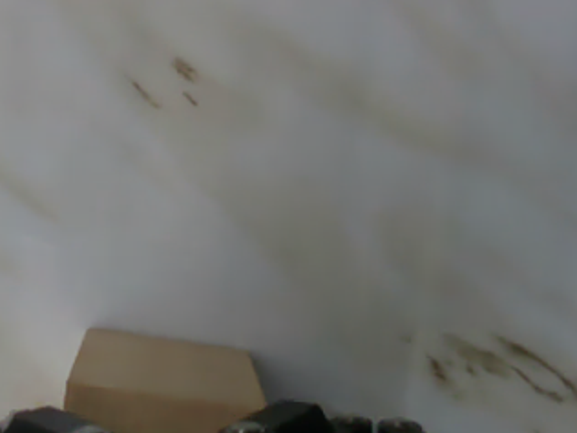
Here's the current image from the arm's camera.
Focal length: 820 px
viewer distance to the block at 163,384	8 inches
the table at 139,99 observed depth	11 inches
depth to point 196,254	12 inches
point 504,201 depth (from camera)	12 inches
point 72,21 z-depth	11 inches
